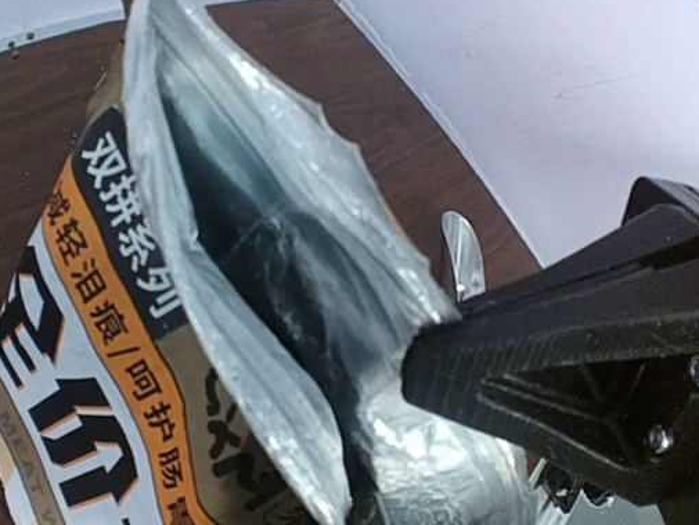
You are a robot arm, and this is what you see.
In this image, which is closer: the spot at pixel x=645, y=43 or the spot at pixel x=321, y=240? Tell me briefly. The closer one is the spot at pixel x=321, y=240.
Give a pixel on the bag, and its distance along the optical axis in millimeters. x=93, y=342, 105 mm
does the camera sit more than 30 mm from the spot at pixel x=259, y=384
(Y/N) Y
